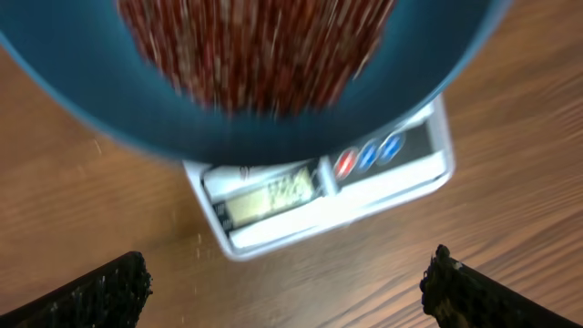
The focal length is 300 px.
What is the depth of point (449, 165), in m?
0.182
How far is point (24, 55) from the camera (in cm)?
8.3
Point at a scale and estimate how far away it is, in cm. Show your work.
Position in the image: (271, 205)
Edge pixels: (205, 213), (451, 149)
Size in pixels = sqrt((451 - 205)**2 + (213 - 149)**2) = 254 px
Physical size ~ 15.4 cm
Depth = focal length * physical size / size in pixels = 300 * 15.4 / 254 = 18.2 cm
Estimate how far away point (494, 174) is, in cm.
20.0
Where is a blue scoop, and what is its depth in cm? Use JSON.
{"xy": [66, 37], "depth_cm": 10.0}
